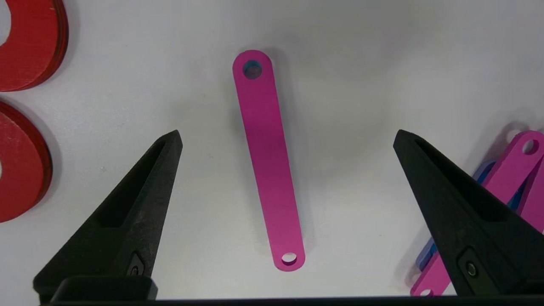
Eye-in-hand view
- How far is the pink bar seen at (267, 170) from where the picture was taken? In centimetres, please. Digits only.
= 15.2
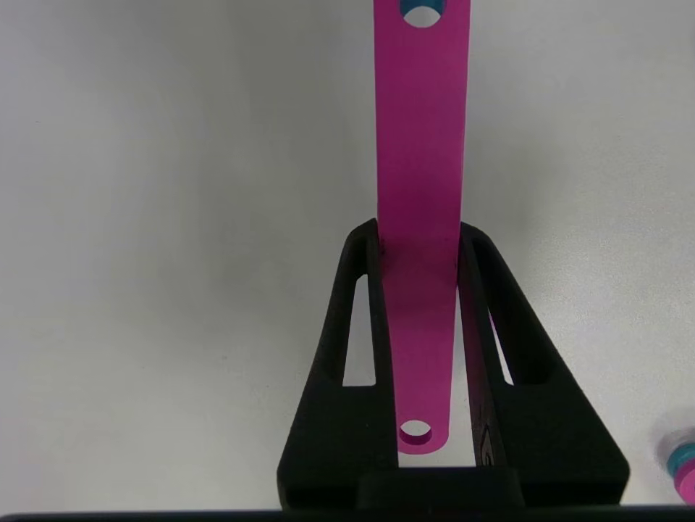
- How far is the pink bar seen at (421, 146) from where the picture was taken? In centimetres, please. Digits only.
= 10.6
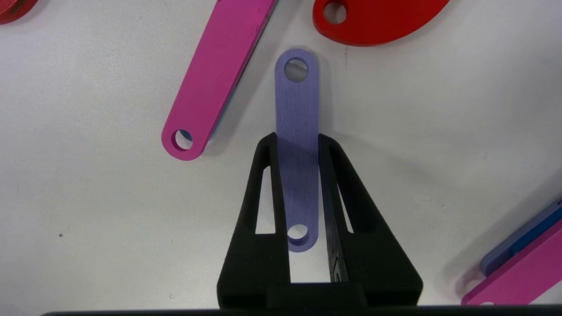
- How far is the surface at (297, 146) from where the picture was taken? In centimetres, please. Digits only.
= 11.6
